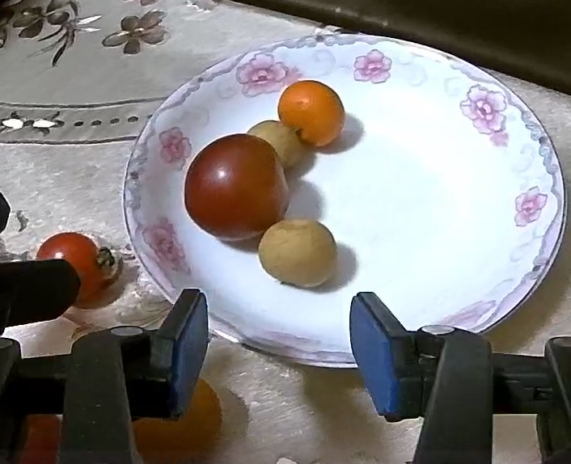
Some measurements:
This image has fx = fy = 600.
Prompt: Kindly provide the distance between the spot at pixel (467, 255) and the spot at pixel (344, 395). [cm] No need to be exact.
Response: 7 cm

Prompt: Which is at less depth: the spot at pixel (229, 369) or the spot at pixel (382, 217)?
Response: the spot at pixel (229, 369)

Prompt: What's the distance from my viewpoint to the spot at pixel (270, 359) in cm? No need to be exact.
Response: 22 cm

Prompt: I want to know how far the spot at pixel (128, 200) is from the camera. [cm] No need to be exact.
Response: 23 cm

Prompt: Could you work out the distance between the spot at pixel (270, 359) and the spot at pixel (385, 99) in cm? No need to be exact.
Response: 14 cm

Prompt: Is the spot at pixel (385, 99) more in the foreground than the spot at pixel (344, 395)?
Response: no

Prompt: Guess how far the spot at pixel (467, 255) is from the lens. [cm] No need to be exact.
Response: 23 cm

